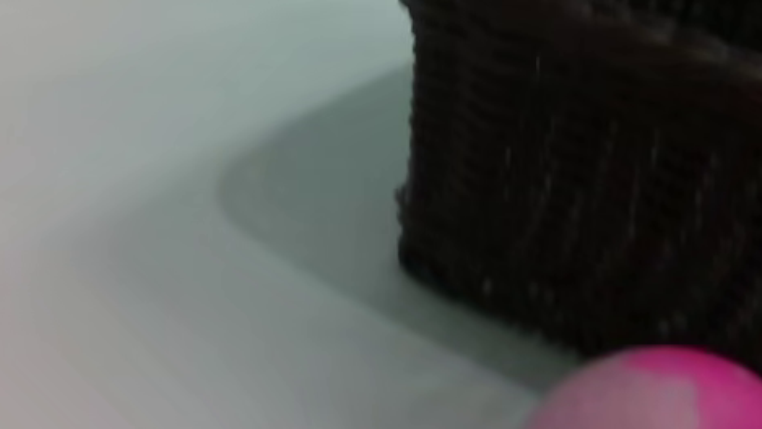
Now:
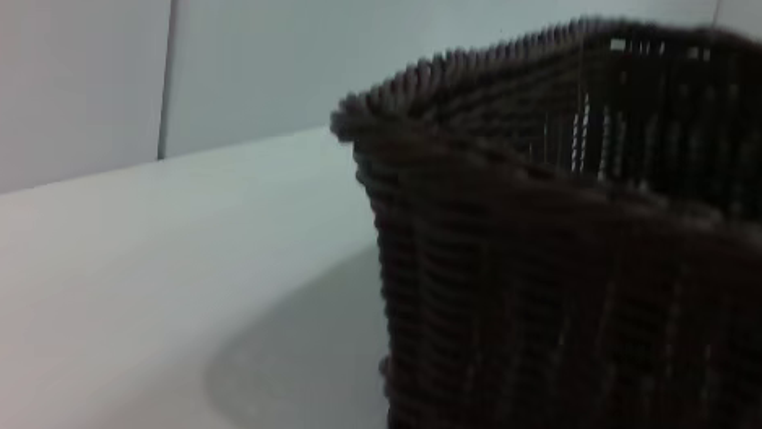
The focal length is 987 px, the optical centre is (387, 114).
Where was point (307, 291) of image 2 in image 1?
[309, 116]
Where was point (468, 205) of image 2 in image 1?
[523, 38]
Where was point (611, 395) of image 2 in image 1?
[633, 238]
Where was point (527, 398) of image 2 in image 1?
[546, 234]
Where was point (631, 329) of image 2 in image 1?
[667, 175]
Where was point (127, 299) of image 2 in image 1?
[130, 105]
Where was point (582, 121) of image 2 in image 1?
out of view
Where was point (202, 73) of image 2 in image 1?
out of view
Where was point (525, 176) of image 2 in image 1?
[588, 13]
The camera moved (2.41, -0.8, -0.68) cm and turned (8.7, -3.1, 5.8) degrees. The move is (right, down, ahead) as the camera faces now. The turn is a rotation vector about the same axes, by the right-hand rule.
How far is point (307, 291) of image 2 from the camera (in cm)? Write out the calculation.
In image 1: (309, 116)
Lens distortion: small
Corrected for the turn = (309, 116) rotated by (-8.7, 3.1, -5.8) degrees = (370, 272)
Parallax in x = 370 - 307 = 63 px
Pixels from centre = 370 - 387 = -17 px
Depth = (focal length × move right - pixels from centre × move ahead) / parallax = (987 × 2.41 - (-17) × (-0.68)) / 63 = (2378.67 - 11.56) / 63 = 2367.11 / 63 = 37.6 cm
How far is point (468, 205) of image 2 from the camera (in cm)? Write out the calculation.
In image 1: (523, 38)
Lens distortion: small
Corrected for the turn = (523, 38) rotated by (-8.7, 3.1, -5.8) degrees = (577, 172)
Parallax in x = 577 - 468 = 109 px
Pixels from centre = 577 - 387 = 190 px
Depth = (focal length × move right - pixels from centre × move ahead) / parallax = (987 × 2.41 - 190 × (-0.68)) / 109 = (2378.67 - (-129.2)) / 109 = 2507.87 / 109 = 23.0 cm
